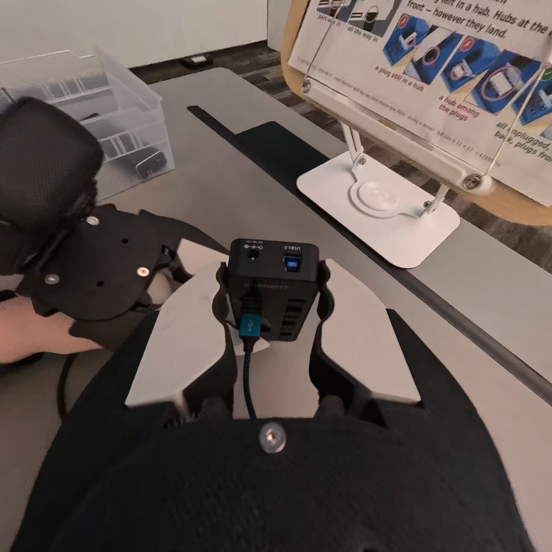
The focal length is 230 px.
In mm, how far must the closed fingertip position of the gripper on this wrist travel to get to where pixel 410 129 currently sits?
182

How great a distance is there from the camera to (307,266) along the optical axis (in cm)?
11.9

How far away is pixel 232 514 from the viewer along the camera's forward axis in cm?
4.0

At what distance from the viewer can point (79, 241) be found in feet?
0.440

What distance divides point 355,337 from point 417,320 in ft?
0.782

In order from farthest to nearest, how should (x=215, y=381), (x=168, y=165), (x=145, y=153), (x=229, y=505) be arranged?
(x=168, y=165), (x=145, y=153), (x=215, y=381), (x=229, y=505)

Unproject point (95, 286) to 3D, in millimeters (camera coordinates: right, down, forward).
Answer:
(-103, 6, 132)

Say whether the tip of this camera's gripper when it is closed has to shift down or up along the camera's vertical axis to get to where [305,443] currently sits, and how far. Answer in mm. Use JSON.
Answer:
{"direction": "down", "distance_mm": 43}

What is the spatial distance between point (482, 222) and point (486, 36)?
5.443ft

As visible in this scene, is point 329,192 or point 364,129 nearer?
point 364,129

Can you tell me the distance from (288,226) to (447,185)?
7.30 inches

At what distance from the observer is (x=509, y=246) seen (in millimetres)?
1309

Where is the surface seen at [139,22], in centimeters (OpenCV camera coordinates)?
(-115.0, -214.0, 195.3)

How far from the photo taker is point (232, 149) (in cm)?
41.7

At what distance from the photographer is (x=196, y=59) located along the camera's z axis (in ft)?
7.497

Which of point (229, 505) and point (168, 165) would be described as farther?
point (168, 165)

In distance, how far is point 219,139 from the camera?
0.430 m

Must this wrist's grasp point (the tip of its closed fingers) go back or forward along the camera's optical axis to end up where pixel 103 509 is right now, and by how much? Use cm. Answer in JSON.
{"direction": "back", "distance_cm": 10.4}

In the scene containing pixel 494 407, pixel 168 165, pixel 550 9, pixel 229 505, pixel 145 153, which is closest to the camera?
pixel 229 505

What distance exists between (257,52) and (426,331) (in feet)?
11.561

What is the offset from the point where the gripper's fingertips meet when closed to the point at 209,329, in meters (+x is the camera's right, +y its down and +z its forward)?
(-0.023, 0.026, -0.063)

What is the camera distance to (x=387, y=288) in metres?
0.291

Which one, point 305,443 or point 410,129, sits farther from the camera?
point 410,129

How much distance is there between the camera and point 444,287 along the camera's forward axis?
0.296 meters

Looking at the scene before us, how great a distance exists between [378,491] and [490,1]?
28.5cm

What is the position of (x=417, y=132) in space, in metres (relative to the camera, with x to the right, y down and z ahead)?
(0.123, -0.126, 0.202)

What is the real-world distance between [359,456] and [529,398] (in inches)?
12.46
